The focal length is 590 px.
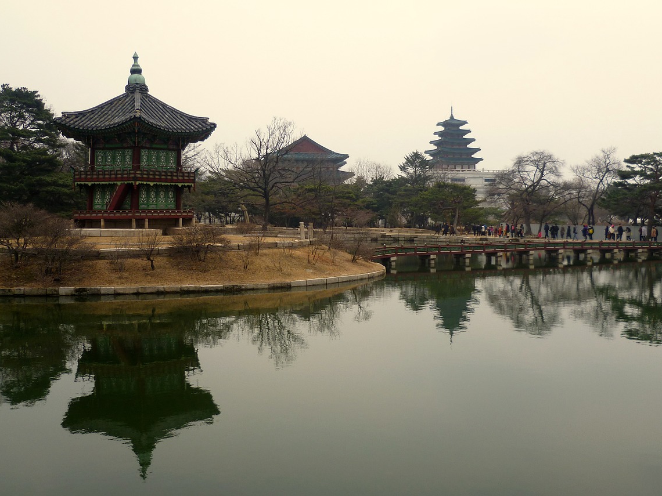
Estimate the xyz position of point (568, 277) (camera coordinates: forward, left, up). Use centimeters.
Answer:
(3600, -1460, -182)

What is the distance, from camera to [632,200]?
168 ft

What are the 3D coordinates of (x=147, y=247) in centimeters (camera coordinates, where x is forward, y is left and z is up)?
(2740, 848, 3)

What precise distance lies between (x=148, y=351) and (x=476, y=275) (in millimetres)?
24452

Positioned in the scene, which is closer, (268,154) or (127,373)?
(127,373)

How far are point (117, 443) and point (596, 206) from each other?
79.0 meters

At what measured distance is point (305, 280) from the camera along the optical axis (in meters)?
28.6

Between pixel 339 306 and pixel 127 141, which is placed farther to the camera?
pixel 127 141

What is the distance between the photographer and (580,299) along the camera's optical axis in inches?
1083

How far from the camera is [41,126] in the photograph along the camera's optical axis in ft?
144

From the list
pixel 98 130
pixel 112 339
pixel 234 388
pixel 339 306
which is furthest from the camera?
pixel 98 130

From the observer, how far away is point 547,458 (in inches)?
395

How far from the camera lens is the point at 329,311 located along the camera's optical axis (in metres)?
23.2

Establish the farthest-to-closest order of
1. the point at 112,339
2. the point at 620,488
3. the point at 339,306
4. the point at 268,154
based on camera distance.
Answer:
the point at 268,154
the point at 339,306
the point at 112,339
the point at 620,488

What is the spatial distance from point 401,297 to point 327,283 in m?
4.01

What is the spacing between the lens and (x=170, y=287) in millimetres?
25842

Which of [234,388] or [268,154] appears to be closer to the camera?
[234,388]

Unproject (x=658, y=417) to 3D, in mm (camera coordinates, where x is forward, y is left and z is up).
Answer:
(11932, -6701, -3466)

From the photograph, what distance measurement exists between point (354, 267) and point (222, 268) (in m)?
8.37

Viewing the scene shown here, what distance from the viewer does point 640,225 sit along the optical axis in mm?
54482

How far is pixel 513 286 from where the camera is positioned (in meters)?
32.1

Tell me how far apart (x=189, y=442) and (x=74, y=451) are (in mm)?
1954

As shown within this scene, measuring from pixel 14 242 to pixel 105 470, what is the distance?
21053 mm
